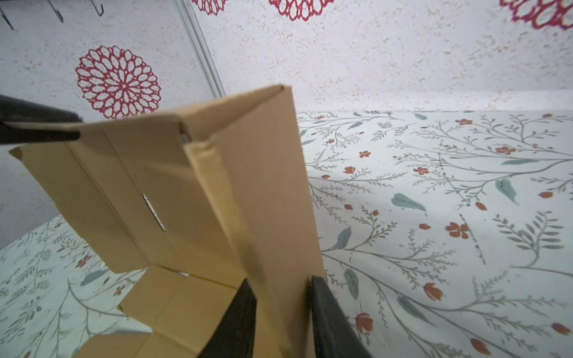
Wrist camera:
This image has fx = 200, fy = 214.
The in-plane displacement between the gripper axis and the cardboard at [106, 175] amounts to 14.1cm left and 1.7cm up.
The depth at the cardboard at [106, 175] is 15.7cm.
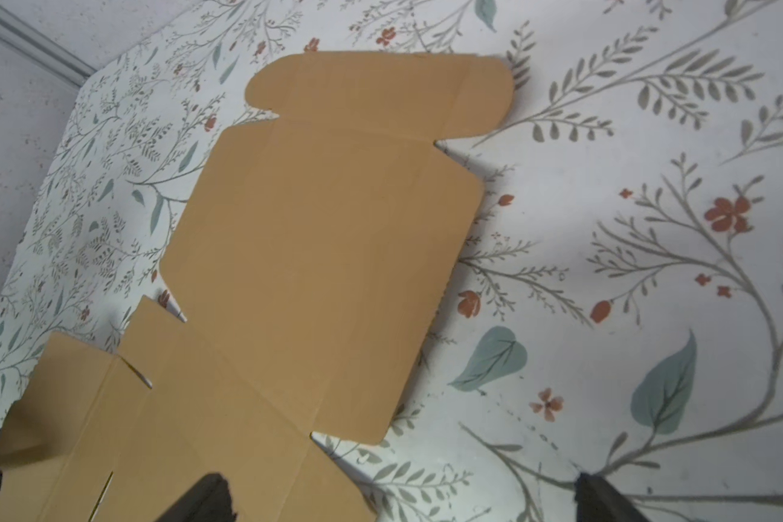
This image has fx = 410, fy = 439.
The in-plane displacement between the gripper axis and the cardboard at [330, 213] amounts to 4.7cm left and 0.7cm up.
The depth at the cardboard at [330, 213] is 24.5cm.
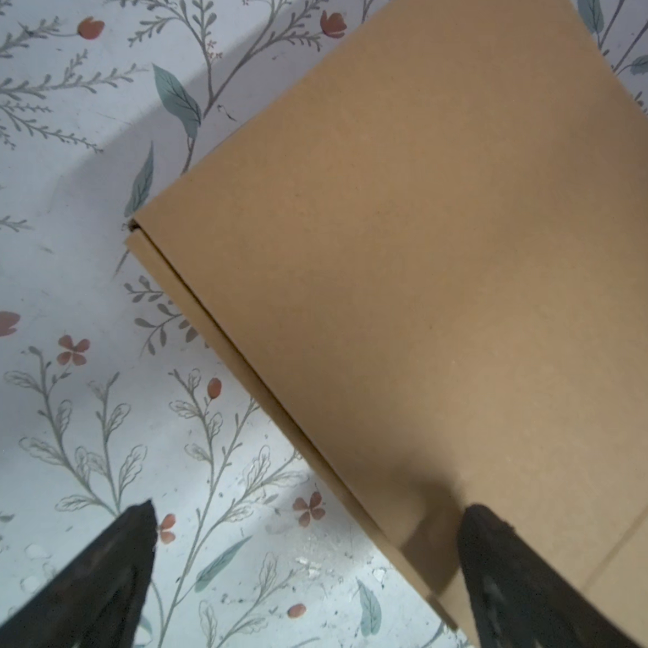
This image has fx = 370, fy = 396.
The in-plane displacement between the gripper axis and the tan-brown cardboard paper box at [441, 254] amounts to 3.8cm right and 5.4cm up.
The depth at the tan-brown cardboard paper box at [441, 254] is 10.8cm.
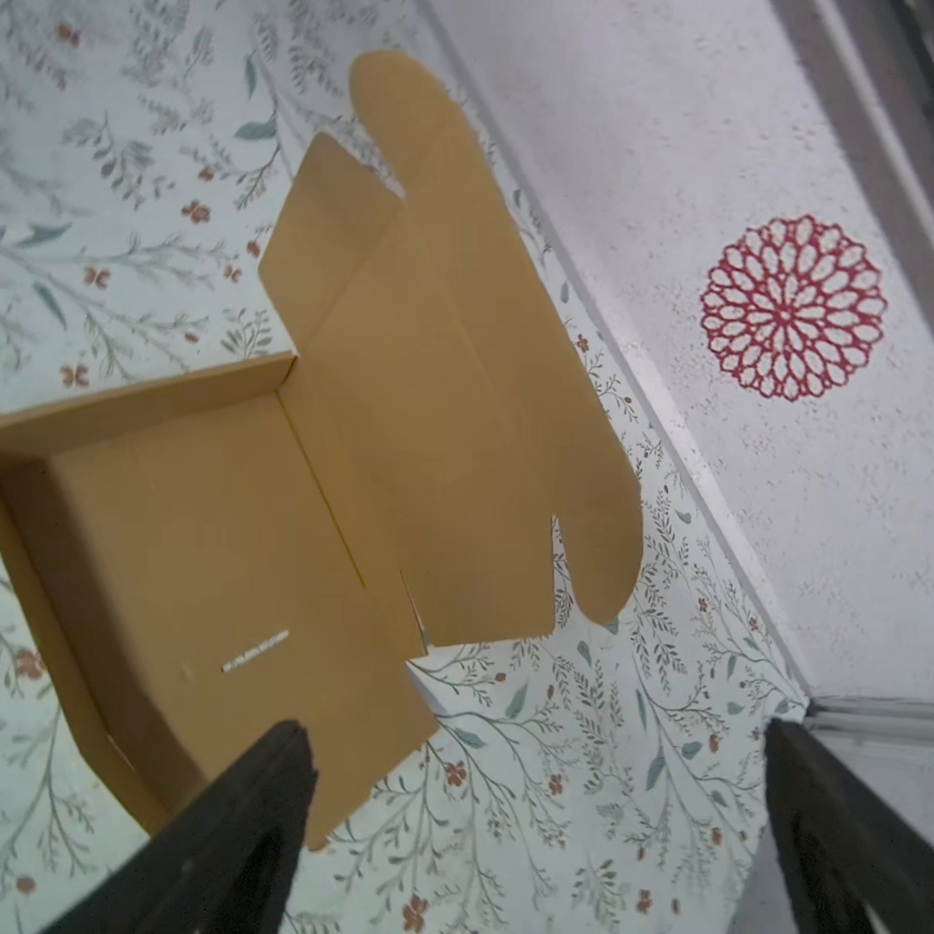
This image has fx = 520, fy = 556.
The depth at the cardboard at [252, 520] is 34.4cm.
